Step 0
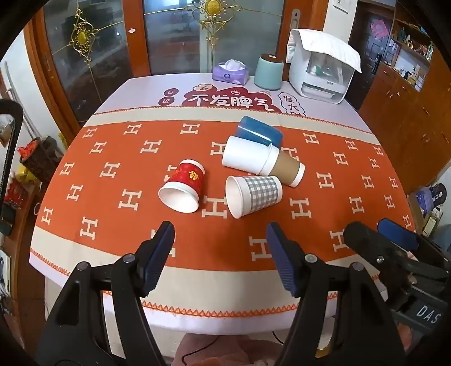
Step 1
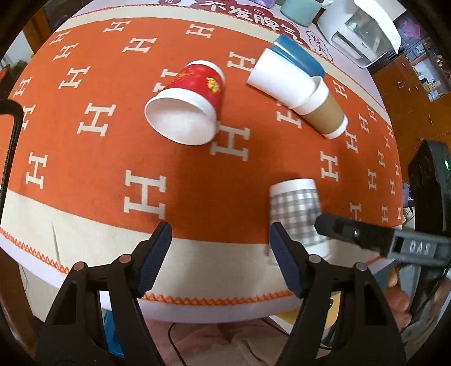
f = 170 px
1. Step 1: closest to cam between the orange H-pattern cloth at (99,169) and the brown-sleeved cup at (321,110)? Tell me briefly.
Should be the orange H-pattern cloth.
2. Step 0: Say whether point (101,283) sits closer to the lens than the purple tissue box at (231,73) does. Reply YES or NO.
YES
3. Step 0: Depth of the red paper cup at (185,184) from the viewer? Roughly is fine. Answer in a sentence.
It's about 0.28 m away.
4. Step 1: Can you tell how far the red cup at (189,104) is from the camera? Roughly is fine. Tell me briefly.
Roughly 0.14 m from the viewpoint.
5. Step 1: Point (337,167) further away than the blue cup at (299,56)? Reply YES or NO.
YES
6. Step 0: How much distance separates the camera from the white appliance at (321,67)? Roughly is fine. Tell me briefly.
0.52 m.
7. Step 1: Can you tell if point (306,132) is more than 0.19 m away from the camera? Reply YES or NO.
YES
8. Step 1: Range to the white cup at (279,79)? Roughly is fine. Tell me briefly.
About 0.20 m.
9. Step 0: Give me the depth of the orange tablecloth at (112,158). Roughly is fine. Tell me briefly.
Estimated at 0.39 m.
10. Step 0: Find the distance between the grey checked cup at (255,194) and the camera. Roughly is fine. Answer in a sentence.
It's about 0.28 m away.
